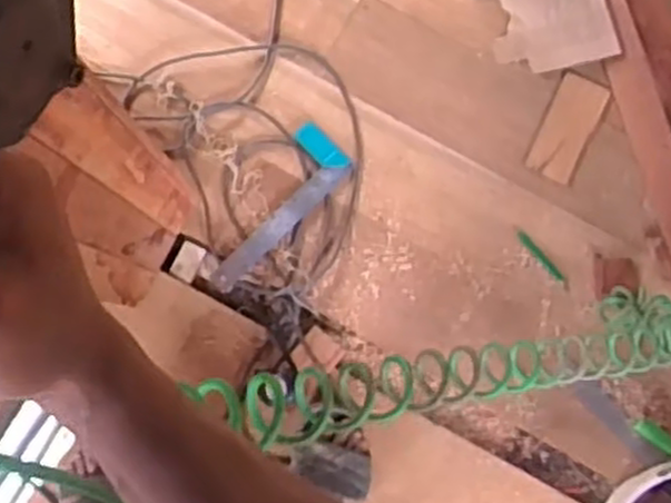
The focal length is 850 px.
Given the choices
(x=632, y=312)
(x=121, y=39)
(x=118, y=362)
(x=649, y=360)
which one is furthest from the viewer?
(x=121, y=39)

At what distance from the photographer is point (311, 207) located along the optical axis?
1.40m

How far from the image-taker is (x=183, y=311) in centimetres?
139.8

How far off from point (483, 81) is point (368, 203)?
27.9cm

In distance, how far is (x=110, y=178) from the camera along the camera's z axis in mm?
946

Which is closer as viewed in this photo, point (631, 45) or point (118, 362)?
point (118, 362)

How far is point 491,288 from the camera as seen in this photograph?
1.36m

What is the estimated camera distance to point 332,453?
4.310 ft

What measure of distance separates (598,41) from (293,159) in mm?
531

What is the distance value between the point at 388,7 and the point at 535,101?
29.4 cm

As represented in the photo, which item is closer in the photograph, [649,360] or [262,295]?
[649,360]

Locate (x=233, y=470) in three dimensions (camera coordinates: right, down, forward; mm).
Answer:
(-43, 91, 365)

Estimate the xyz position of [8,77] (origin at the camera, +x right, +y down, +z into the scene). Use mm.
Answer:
(-91, -48, 231)

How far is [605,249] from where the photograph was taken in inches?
53.65

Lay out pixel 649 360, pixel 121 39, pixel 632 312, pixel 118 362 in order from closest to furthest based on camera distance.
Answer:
pixel 118 362, pixel 649 360, pixel 632 312, pixel 121 39

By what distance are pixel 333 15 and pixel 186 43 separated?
0.26 meters

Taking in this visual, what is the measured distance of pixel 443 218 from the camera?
4.552 feet

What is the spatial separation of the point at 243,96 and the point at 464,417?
2.096 feet

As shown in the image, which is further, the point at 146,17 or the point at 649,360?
the point at 146,17

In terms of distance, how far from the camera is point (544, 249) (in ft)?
4.54

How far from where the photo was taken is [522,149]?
138.9 cm

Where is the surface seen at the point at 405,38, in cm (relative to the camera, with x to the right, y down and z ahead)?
(11.8, -36.0, 140.5)

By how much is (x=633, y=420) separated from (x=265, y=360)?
580mm
